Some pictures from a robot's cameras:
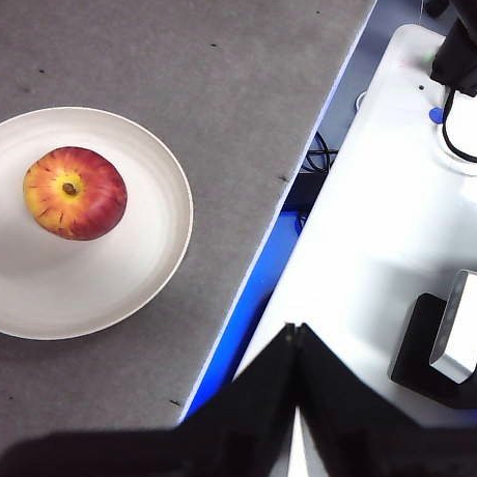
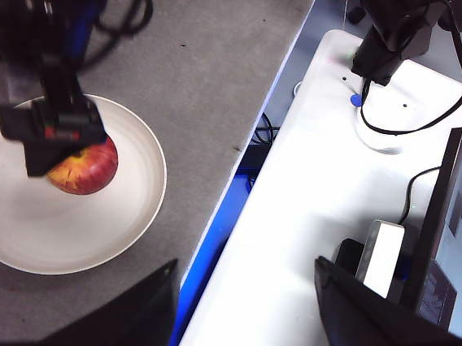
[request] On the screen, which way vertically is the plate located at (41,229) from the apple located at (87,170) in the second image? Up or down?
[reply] down
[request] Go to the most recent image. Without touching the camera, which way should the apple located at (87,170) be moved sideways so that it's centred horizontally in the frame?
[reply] right
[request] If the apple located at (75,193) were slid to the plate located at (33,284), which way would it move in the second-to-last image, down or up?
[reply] down
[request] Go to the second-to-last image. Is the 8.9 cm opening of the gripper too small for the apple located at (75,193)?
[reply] no
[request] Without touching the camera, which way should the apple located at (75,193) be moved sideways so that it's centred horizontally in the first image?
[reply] right
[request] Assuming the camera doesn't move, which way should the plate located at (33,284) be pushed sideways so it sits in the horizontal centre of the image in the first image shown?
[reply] right
